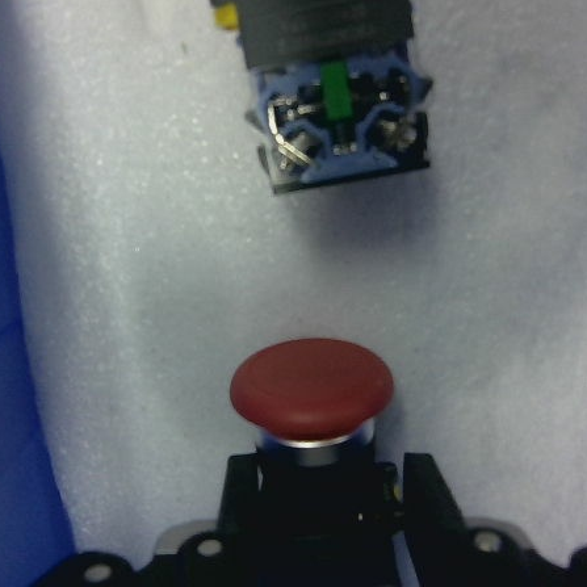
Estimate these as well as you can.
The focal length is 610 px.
Query: What's the red button at pixel [302, 389]'s width? I need it in cm. Roughly is fine.
Result: 4 centimetres or so.
Query: The red button at pixel [302, 389] is how far from the camera? I need it in cm. Roughly is fine.
Result: The red button at pixel [302, 389] sits about 14 centimetres away.
